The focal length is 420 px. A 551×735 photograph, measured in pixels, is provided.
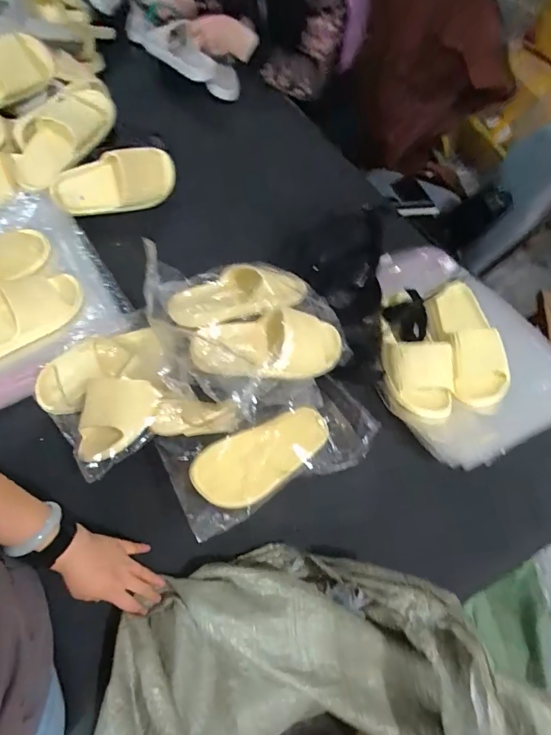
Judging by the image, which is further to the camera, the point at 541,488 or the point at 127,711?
the point at 541,488

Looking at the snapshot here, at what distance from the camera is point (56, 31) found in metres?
1.101

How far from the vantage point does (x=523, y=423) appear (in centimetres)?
78.0

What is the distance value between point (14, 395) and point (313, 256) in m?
0.623

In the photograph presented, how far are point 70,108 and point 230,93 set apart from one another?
40.1 cm

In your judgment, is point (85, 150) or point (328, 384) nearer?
point (328, 384)

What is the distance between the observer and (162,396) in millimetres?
626

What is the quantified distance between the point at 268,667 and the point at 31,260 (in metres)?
0.835

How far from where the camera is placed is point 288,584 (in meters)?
0.524

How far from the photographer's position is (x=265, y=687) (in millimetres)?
498

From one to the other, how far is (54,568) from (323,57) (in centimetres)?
130.7

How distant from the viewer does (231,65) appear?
47.62 inches

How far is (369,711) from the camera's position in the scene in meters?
0.458

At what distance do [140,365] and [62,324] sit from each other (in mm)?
173

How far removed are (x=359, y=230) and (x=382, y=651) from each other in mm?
714

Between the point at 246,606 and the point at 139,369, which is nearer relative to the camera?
the point at 246,606

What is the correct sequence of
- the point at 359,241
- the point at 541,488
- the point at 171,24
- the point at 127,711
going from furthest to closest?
the point at 171,24 → the point at 359,241 → the point at 541,488 → the point at 127,711

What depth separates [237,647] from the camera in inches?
19.38

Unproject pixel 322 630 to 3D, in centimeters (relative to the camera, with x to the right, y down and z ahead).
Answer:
(5.7, 33.2, 48.9)

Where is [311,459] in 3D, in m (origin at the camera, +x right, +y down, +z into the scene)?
(0.053, 0.150, 0.648)

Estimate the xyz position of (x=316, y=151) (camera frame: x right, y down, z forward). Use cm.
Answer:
(9.1, -52.2, 115.3)

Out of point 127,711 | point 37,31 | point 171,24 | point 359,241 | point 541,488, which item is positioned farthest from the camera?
point 171,24

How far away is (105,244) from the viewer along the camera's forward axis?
913mm
